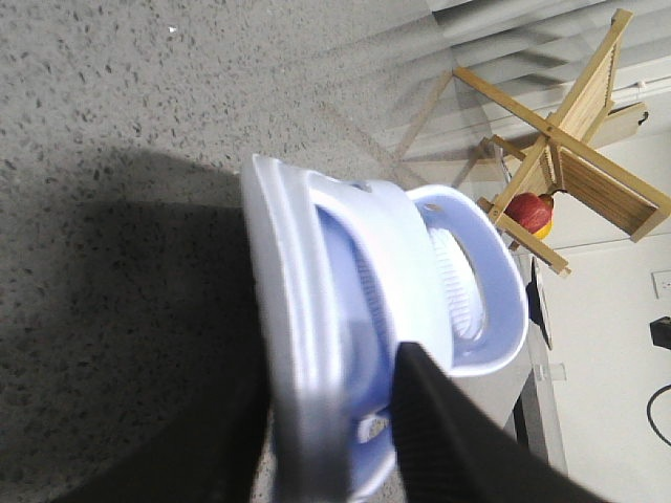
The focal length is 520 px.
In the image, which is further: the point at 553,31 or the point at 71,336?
the point at 553,31

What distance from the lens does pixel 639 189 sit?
0.776 m

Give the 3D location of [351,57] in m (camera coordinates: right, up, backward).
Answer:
(0.012, 0.137, -0.408)

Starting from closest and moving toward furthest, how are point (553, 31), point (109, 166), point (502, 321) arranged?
point (109, 166) < point (502, 321) < point (553, 31)

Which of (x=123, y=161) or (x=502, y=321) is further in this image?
(x=502, y=321)

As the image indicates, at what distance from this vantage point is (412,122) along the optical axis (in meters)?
0.566

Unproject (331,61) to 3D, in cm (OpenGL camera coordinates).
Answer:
(-0.3, 11.9, -36.5)

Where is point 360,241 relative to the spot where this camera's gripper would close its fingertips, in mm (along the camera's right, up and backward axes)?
(7, 30, -20)

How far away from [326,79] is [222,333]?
0.682 feet

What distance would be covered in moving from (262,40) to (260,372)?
8.60 inches

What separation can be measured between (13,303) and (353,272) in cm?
8.6

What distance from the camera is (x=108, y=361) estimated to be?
15.3cm

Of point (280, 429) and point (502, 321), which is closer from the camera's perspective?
point (280, 429)

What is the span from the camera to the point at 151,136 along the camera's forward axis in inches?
7.30

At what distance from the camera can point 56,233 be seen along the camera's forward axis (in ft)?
0.474

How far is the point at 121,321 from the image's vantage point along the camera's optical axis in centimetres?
16.0

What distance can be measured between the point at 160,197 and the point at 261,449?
0.356 ft

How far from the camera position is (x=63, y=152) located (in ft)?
0.496

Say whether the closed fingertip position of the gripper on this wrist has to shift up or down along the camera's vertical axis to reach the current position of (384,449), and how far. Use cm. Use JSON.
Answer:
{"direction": "down", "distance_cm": 2.3}

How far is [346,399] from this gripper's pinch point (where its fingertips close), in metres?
0.015

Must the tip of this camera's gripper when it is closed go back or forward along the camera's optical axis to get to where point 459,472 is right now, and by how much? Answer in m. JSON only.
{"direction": "back", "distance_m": 0.036}

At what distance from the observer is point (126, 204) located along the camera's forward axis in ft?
0.556

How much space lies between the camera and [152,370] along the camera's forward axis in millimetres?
168

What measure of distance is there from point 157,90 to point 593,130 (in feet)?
3.934

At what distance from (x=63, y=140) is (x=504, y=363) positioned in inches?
6.55

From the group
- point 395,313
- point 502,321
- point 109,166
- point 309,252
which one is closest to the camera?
point 309,252

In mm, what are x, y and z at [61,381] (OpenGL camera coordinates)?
(-73, -40, -139)
